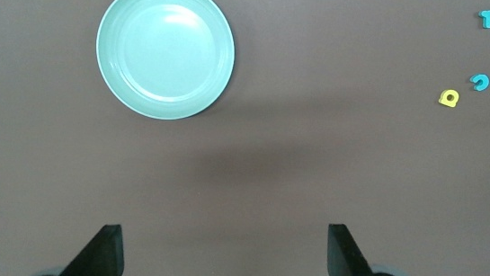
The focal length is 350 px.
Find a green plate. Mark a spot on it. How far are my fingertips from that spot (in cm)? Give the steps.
Where the fingertips would meet: pixel (226, 231), depth ~ 16.4 cm
Green plate: pixel (165, 49), depth ~ 51.5 cm
Ahead = object depth - fingertip depth = 51.5 - 16.4 = 35.1 cm
Right of the fingertips ~ -11.1 cm
Down from the fingertips ~ -13.6 cm
Straight-line distance = sqrt(ahead**2 + right**2 + down**2) = sqrt(35.1**2 + (-11.1)**2 + (-13.6)**2) = 39.2 cm
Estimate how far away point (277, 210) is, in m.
0.57
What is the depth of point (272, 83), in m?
0.53
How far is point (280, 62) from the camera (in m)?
0.52
